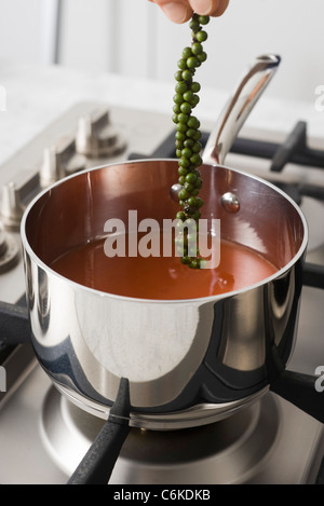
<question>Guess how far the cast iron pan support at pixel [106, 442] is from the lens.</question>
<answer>23.4 inches.</answer>
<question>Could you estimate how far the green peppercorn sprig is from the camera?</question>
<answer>24.3 inches.</answer>
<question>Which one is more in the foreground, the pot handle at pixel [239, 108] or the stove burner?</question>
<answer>The stove burner.</answer>
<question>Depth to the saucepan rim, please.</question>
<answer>21.6 inches.</answer>
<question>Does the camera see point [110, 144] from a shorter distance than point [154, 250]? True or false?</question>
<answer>False.</answer>
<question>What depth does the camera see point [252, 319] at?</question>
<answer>22.8 inches.</answer>
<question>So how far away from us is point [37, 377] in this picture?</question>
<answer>27.3 inches.</answer>
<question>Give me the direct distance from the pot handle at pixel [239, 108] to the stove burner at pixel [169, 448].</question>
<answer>9.9 inches.</answer>
